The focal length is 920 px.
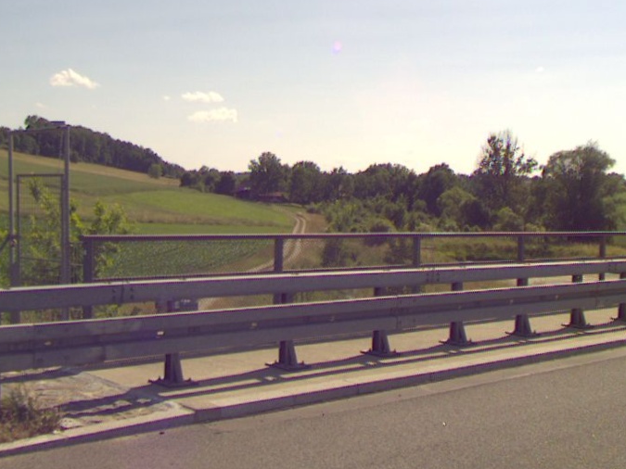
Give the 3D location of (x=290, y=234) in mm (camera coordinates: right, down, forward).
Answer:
(-264, -8, 9845)

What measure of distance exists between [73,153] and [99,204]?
18.5 ft

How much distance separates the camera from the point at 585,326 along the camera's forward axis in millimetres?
12177

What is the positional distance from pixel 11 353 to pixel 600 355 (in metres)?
6.89

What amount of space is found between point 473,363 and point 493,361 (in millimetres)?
246

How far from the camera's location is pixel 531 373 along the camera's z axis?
9.39m

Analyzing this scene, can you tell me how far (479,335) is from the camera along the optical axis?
11.0m

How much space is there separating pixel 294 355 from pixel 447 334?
3.15 metres

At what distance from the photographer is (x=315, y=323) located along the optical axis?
8.30 metres

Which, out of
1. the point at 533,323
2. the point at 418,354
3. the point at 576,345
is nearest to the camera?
the point at 418,354

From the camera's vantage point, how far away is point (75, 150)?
8228 millimetres

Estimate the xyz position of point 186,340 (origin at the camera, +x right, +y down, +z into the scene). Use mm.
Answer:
(-998, 801, 7154)

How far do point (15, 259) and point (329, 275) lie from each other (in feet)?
10.3

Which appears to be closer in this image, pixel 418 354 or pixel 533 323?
pixel 418 354

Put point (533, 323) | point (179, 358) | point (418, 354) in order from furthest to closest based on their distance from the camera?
point (533, 323), point (418, 354), point (179, 358)

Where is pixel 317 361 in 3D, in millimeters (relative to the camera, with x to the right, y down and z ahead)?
(22, 1154, 8835)

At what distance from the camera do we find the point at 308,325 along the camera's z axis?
322 inches

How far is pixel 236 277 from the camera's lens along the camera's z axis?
9.27 meters

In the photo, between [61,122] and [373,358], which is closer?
[61,122]

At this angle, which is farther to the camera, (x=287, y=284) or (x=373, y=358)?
(x=373, y=358)

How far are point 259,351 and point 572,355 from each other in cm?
360

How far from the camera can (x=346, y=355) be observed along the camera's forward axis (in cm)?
922

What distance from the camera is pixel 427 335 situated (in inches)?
427
